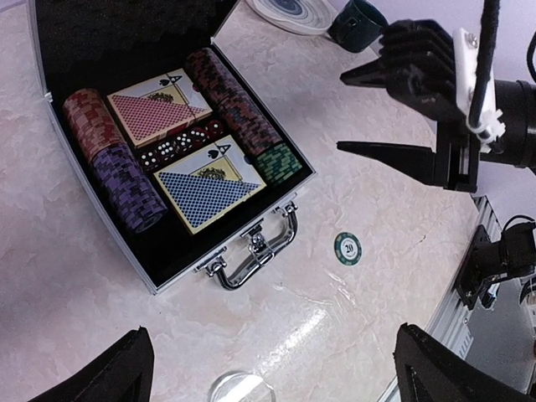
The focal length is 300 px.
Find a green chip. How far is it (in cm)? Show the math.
Position in the image: (348, 251)
Opposite edges: (348, 233), (348, 265)
Apparent span = 265 − 233 = 32 px
Real span ≈ 3.8 cm
Distance from the camera = focal length × real span / apparent span = 300 × 3.8 / 32 = 35.6 cm
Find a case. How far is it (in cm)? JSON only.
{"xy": [103, 45], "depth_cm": 21.8}
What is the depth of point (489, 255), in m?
0.427
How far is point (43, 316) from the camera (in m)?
0.182
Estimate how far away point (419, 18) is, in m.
0.505
